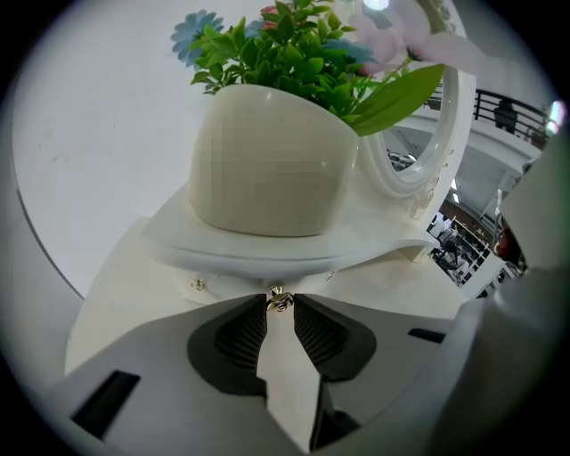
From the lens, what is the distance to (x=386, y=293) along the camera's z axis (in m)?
0.196

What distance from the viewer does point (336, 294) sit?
0.175m

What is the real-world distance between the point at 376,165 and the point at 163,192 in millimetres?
351

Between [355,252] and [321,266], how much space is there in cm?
4.1

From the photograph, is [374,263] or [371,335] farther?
[374,263]

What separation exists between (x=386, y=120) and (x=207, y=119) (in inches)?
4.55

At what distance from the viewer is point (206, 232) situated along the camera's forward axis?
0.078 metres

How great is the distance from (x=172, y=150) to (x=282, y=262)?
20.9cm

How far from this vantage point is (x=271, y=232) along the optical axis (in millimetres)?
86

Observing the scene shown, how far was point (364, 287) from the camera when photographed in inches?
7.81

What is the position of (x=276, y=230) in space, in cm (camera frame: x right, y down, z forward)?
(-0.5, 0.1, 8.7)

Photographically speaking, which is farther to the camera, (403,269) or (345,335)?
(403,269)

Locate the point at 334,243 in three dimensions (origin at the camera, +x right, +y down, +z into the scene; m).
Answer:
(0.042, 0.013, 0.109)

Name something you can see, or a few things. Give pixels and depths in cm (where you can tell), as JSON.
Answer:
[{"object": "small raised shelf", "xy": [267, 251], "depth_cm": 8.1}, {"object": "flower pot", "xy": [272, 165]}]

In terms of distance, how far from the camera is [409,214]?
1.099 ft

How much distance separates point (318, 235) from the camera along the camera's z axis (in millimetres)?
111

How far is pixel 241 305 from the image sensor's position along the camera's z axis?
77 millimetres

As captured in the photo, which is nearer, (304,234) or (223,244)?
(223,244)
